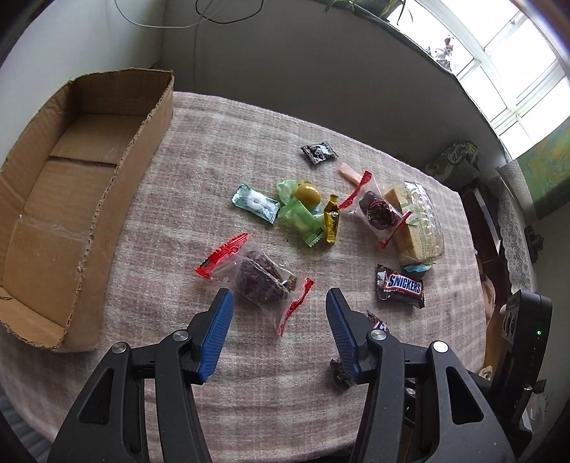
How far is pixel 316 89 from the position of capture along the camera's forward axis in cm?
55.4

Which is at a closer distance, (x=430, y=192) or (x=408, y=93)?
(x=430, y=192)

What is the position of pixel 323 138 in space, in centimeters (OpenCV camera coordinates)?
(5.9, -13.6, 27.8)

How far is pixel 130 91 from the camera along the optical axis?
163 millimetres

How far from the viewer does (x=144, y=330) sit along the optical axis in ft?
0.434

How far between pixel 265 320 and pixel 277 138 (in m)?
0.203

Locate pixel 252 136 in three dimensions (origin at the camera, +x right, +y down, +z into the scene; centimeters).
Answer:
(-3.3, -11.8, 23.6)

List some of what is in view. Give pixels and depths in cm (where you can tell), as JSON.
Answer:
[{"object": "empty cardboard box", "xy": [67, 199]}, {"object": "cracker pack", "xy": [416, 221], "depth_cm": 23.5}, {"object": "black sachet", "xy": [318, 152], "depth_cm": 25.0}, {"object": "checked tablecloth", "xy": [213, 142], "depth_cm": 21.4}, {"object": "teal sweet", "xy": [255, 203], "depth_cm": 20.1}]

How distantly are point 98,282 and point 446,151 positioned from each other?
1.081 meters

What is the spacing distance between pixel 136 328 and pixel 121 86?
0.253 metres

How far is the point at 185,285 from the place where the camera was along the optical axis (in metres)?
0.158

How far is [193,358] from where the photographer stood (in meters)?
0.066

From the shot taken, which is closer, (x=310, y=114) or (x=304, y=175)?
(x=304, y=175)

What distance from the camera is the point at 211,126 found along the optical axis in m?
0.221

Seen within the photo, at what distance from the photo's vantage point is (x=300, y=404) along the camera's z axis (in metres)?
0.150

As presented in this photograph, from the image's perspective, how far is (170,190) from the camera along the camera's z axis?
7.07 inches

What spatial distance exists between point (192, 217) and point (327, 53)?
589 mm

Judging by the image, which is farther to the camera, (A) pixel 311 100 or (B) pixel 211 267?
(A) pixel 311 100
